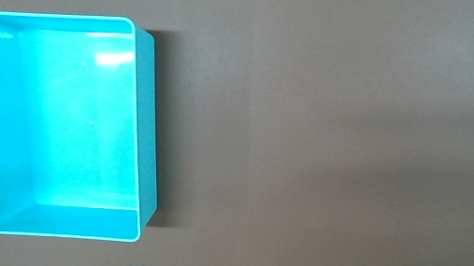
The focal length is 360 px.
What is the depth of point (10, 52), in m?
0.570
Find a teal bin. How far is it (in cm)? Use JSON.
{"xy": [64, 87], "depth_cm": 59.9}
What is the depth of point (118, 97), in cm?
60.1
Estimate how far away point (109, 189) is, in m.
0.635
